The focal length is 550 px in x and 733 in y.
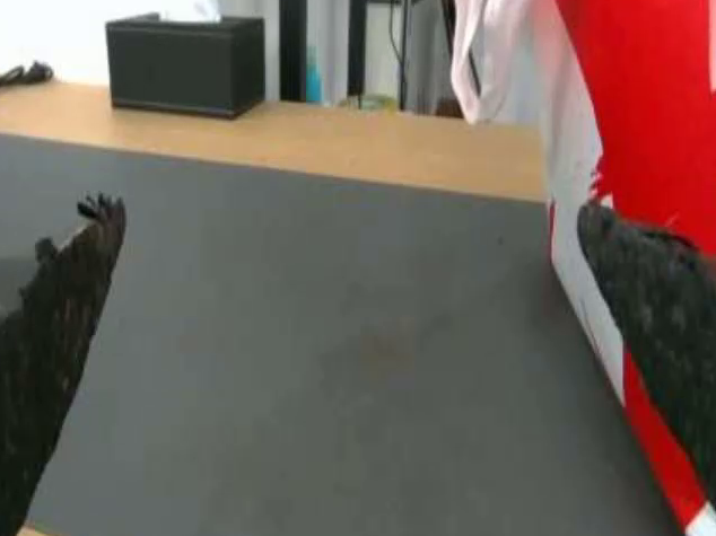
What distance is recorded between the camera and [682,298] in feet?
0.33

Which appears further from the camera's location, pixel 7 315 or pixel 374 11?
pixel 374 11

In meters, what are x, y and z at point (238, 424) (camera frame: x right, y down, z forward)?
(-0.062, 0.061, 0.288)

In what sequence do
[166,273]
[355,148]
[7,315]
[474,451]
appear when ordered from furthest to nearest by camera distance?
[355,148], [166,273], [474,451], [7,315]

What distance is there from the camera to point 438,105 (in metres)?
3.00

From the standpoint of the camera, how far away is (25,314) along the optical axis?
8.4 cm

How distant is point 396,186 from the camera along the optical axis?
558 millimetres

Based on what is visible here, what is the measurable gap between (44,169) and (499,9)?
50.6 cm

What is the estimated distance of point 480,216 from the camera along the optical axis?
0.51 m

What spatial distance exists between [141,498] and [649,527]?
0.729 ft

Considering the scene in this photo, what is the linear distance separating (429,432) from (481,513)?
0.05 meters

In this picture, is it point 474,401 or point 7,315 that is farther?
point 474,401

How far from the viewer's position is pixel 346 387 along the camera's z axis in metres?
0.32

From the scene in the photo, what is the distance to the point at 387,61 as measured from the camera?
6.121 feet

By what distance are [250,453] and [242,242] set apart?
20.0 cm

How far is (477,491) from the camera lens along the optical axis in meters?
0.26

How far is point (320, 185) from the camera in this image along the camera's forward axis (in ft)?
1.81

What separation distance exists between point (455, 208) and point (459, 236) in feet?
0.18

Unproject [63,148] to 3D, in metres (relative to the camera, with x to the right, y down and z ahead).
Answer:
(-0.349, -0.107, 0.619)

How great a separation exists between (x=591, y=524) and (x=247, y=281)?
9.69 inches

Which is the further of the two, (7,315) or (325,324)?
(325,324)

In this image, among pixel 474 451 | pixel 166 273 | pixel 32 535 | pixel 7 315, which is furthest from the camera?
pixel 166 273

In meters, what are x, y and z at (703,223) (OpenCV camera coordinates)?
(0.123, -0.012, 0.207)
